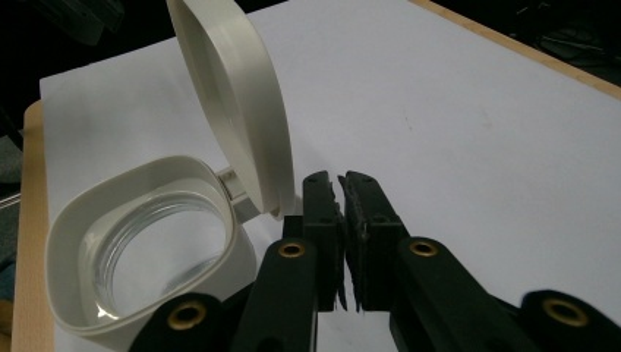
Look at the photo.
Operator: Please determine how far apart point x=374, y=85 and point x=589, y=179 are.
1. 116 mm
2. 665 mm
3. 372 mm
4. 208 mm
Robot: 4.
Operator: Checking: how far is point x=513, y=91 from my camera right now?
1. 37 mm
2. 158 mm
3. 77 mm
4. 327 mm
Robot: 4.
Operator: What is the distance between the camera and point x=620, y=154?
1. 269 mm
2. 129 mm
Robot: 1.
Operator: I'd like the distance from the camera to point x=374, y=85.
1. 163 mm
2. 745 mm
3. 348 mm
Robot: 3.
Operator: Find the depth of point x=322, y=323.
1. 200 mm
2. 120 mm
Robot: 1.
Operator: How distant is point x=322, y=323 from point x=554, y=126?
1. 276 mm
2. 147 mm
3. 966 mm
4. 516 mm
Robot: 1.
